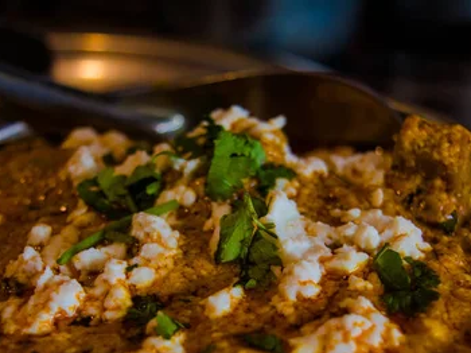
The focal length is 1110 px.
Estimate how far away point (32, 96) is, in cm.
30.0
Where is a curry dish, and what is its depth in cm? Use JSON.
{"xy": [194, 301], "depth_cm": 23.1}
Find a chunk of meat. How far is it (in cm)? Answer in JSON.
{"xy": [436, 171], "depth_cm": 25.2}
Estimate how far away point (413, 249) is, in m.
0.235
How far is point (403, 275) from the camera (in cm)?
22.8
